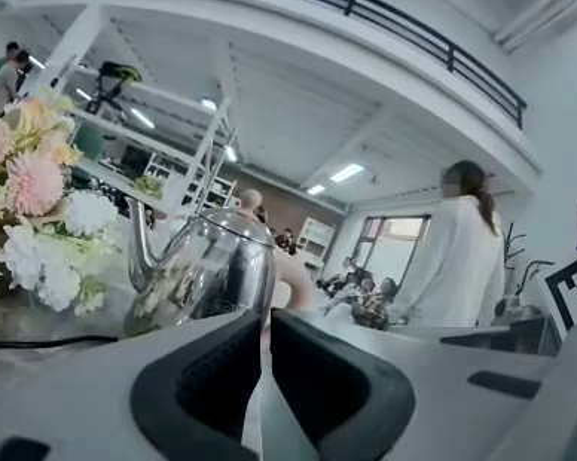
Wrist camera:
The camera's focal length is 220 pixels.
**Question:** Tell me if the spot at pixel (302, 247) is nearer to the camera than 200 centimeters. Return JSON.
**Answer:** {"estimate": false}

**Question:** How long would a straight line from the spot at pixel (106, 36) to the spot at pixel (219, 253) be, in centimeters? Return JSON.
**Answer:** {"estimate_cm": 432}

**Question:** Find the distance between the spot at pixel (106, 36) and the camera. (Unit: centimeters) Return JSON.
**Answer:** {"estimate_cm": 197}

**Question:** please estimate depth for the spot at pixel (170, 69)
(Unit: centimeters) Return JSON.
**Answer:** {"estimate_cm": 281}

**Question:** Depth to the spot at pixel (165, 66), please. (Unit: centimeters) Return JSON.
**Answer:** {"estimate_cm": 274}

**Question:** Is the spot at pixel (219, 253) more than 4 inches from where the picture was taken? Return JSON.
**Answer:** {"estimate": true}

